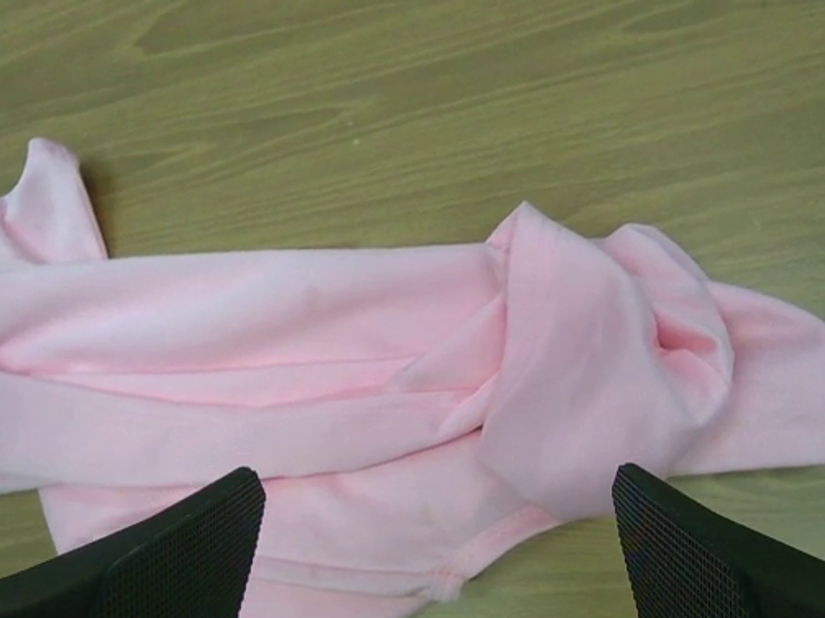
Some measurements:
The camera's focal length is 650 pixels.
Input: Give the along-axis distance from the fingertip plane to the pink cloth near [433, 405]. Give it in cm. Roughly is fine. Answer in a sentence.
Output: Measured along the approach axis, the fingertips are short of the pink cloth by 11 cm.
